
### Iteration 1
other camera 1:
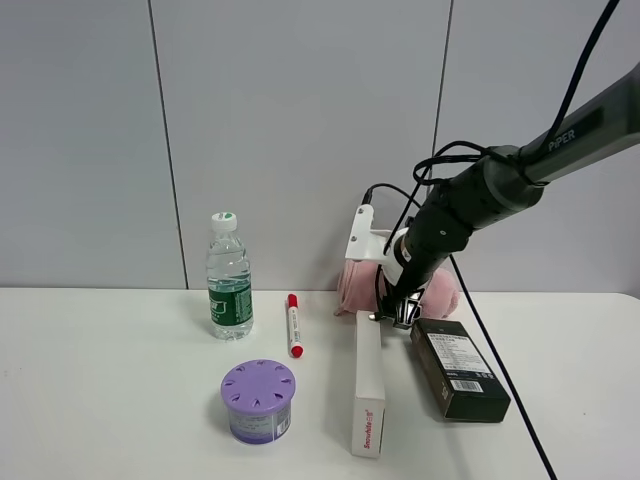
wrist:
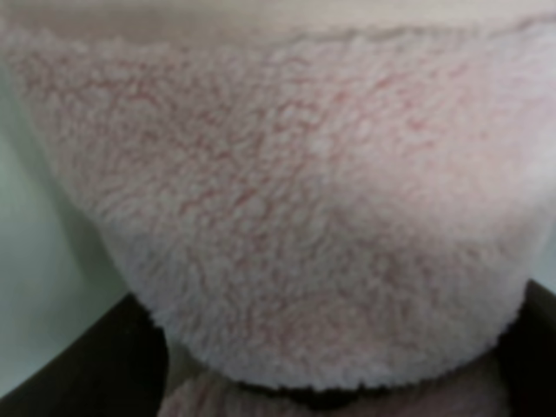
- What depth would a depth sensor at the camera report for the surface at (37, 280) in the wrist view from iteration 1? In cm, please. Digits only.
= 11.8

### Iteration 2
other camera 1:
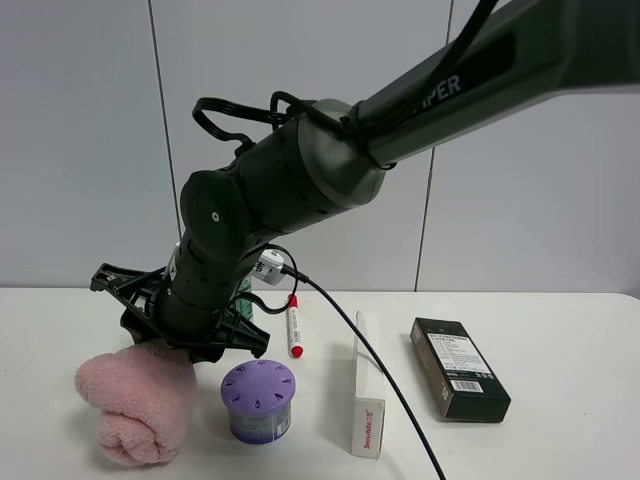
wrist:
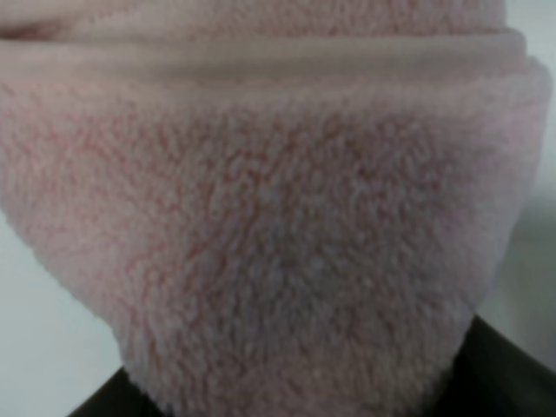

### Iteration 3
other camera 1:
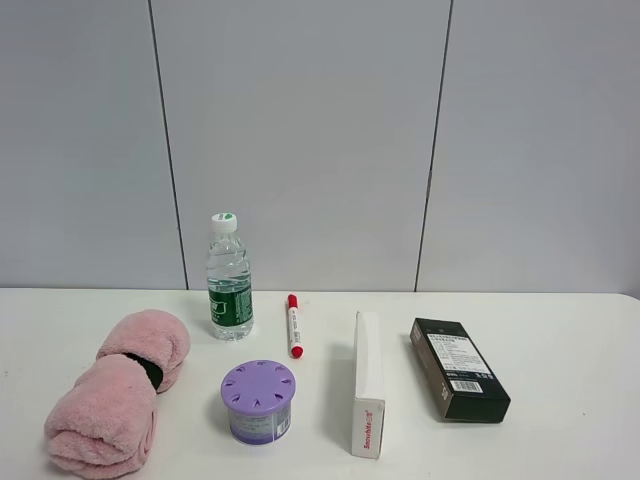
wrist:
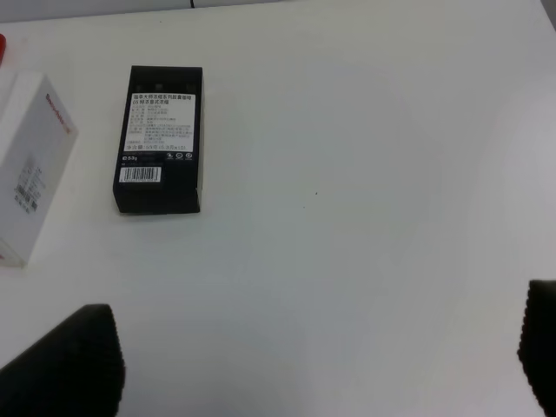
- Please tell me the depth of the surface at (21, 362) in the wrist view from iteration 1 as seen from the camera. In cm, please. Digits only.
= 11.9
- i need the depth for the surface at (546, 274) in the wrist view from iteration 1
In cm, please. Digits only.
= 19.3
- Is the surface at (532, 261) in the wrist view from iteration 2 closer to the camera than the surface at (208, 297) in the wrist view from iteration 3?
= Yes
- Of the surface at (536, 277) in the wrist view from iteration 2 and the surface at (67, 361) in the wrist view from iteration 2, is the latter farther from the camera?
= Yes
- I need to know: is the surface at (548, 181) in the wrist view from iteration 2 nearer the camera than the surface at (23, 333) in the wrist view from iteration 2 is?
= Yes
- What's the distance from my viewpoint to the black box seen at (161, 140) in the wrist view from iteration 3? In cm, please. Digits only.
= 45.4
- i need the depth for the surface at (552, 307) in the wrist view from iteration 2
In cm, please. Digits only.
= 16.4
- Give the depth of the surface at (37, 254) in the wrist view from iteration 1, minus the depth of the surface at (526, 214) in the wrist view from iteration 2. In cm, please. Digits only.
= -5.2
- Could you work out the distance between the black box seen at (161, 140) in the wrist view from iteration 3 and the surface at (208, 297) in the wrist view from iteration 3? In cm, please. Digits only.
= 14.4
